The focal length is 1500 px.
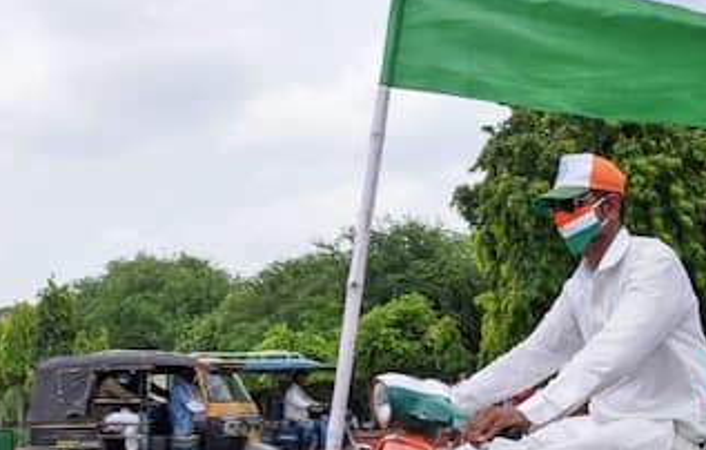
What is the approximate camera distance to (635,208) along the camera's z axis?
88.6 feet

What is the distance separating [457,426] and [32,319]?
53.2m

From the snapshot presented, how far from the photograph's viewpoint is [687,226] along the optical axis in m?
26.8

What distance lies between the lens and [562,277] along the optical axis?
28.8 metres

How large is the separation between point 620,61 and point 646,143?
22.9m

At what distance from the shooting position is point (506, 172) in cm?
2953

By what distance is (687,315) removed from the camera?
5.12 meters

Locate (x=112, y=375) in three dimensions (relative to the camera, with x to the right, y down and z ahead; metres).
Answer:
(-3.55, 2.22, 21.91)

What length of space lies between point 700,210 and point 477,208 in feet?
17.5

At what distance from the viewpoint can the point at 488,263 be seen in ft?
102

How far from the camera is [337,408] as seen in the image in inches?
190

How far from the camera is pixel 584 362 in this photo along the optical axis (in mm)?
4859

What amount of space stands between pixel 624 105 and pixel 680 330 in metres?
1.04

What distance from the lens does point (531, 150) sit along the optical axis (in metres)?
29.3

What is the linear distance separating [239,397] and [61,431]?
8.91 feet

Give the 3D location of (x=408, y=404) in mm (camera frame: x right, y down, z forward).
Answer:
(182, 587, 4881)

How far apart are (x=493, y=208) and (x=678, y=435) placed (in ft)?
80.4

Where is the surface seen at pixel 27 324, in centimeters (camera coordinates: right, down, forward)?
(-1245, 379, 5686)
